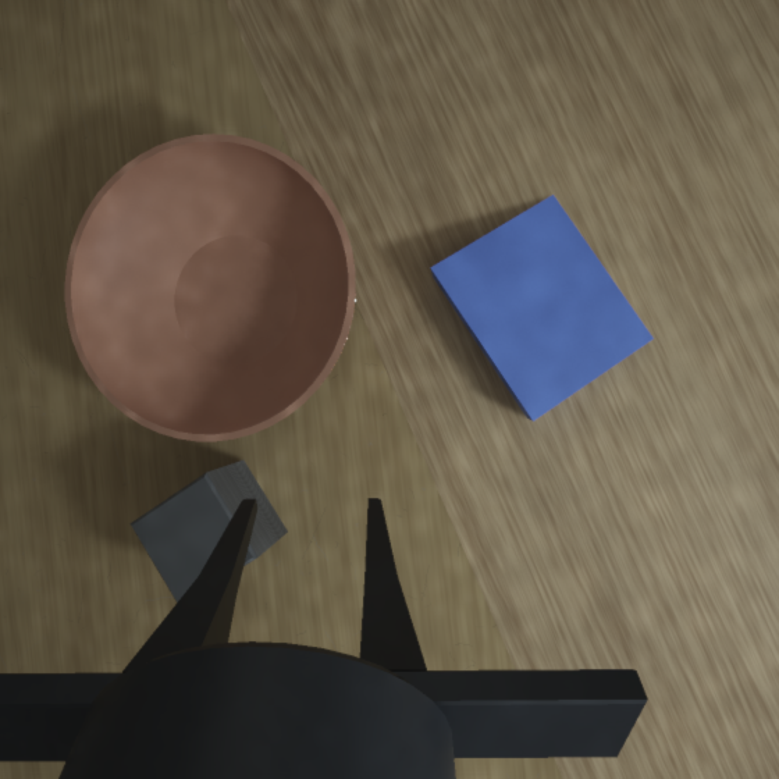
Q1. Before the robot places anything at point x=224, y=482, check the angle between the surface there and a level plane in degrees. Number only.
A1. 90

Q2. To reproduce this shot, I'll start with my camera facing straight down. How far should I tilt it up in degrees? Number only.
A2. 7

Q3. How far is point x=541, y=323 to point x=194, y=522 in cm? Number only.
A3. 20.0

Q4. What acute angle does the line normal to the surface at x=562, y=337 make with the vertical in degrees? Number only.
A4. 16

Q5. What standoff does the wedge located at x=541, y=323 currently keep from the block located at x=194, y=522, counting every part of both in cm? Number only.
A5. 14.7

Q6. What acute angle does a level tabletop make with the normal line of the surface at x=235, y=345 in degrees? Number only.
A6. 90

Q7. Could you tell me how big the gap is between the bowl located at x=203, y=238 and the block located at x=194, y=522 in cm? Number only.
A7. 1.5

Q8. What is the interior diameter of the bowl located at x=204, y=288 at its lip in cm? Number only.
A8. 14.7

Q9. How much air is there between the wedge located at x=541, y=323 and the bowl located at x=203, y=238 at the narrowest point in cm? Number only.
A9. 3.9

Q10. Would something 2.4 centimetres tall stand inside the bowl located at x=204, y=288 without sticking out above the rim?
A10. yep

